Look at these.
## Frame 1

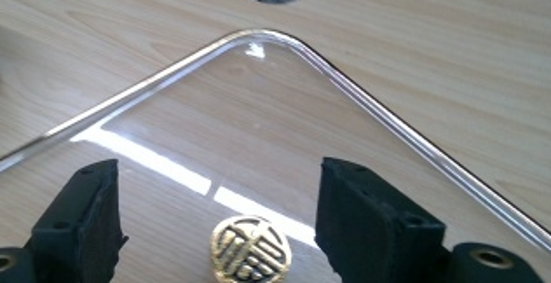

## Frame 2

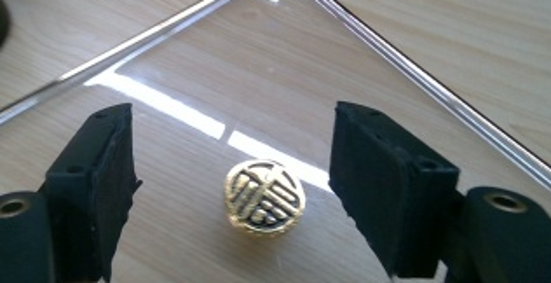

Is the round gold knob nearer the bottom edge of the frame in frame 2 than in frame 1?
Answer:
No
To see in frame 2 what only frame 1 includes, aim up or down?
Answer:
Up
